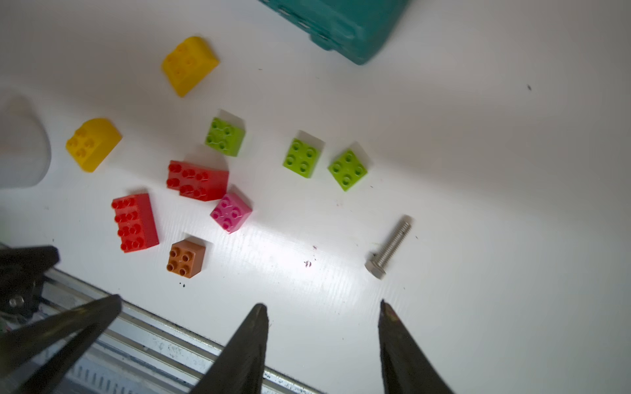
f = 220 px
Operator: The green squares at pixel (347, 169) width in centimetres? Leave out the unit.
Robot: 3
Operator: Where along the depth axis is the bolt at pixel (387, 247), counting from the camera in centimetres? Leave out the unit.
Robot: 25
